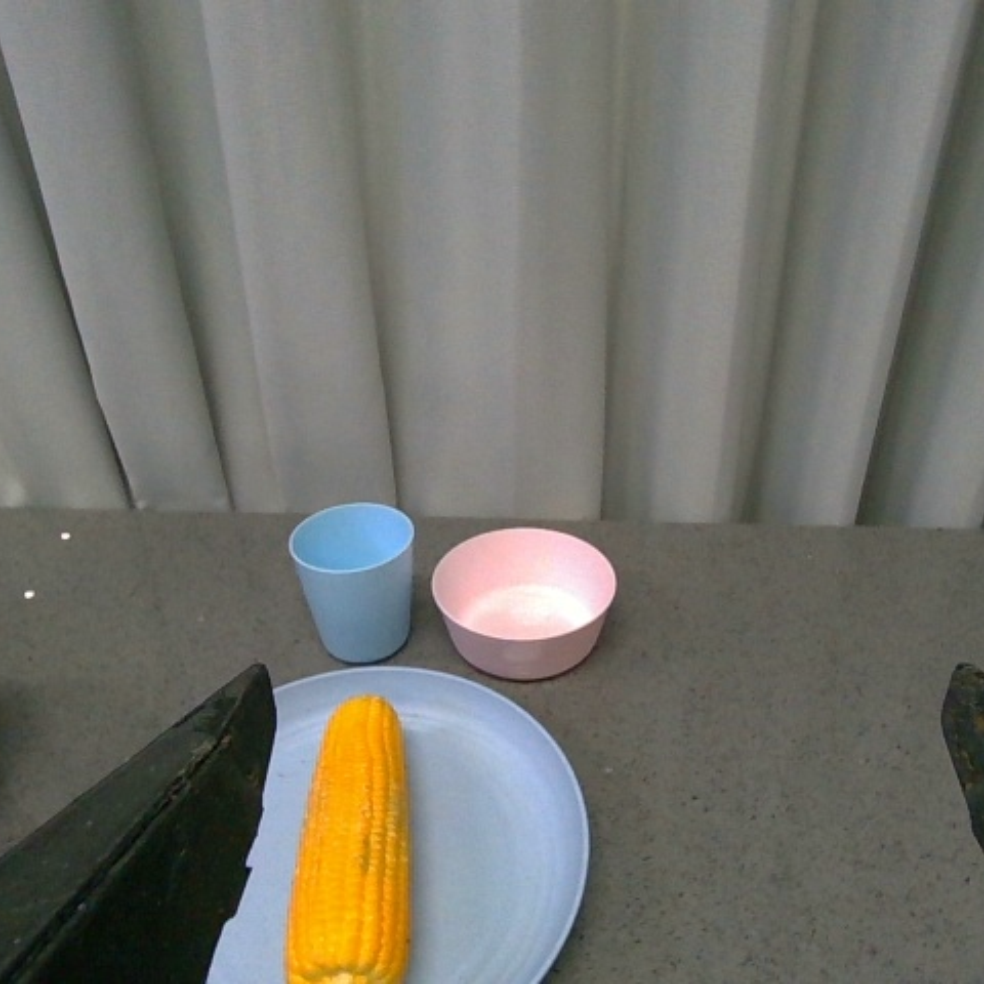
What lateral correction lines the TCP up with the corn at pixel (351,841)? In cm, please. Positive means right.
-8.4
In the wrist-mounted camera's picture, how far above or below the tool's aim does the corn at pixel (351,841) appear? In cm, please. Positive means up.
-23.4
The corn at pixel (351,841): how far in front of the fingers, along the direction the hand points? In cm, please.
15.5
